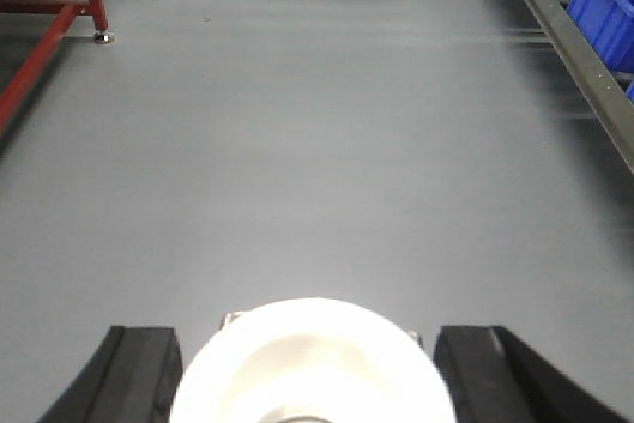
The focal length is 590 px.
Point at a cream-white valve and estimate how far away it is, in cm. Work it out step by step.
Location: (311, 409)
Endpoints: (173, 406), (452, 406)
Apparent size = 452 - 173 = 279 px
True size ≈ 4.8 cm
Distance = focal length * true size / apparent size = 590 * 4.8 / 279 = 10.2 cm
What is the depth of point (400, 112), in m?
1.972
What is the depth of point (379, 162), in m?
1.794
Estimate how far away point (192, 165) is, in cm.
175.3
